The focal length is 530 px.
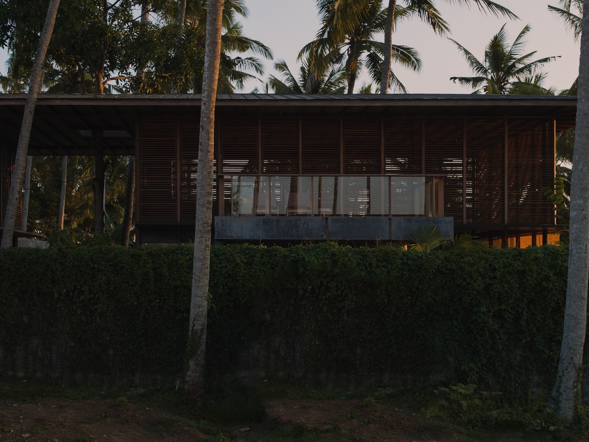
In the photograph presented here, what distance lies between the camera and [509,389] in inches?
374

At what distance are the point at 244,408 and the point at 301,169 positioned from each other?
7756mm

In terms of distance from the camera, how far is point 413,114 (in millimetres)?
15451

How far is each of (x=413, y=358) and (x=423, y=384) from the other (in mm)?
482

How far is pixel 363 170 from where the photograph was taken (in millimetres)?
15539

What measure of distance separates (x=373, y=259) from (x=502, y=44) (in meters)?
25.9

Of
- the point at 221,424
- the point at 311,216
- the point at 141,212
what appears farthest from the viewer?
the point at 141,212

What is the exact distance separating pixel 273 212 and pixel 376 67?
1683 centimetres

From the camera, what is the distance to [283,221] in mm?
12699

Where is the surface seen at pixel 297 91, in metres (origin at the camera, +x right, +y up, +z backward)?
(0.16, 7.66, -31.48)

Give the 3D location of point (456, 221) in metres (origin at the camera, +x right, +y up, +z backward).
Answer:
(4.65, 0.00, -15.27)

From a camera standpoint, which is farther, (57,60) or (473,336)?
(57,60)

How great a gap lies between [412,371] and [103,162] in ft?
42.2

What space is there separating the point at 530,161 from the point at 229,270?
1016 centimetres

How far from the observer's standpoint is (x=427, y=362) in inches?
386

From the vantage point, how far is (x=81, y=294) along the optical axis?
10.2m

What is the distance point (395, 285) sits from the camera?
9.83 meters

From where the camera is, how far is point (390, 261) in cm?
980

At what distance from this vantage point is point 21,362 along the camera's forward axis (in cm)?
1023

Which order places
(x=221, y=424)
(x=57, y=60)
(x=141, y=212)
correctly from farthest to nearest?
(x=57, y=60), (x=141, y=212), (x=221, y=424)

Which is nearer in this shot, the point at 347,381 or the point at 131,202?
the point at 347,381

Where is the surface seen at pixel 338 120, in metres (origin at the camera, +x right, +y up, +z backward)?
(1.30, 2.94, -15.55)

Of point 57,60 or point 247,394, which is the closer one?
point 247,394
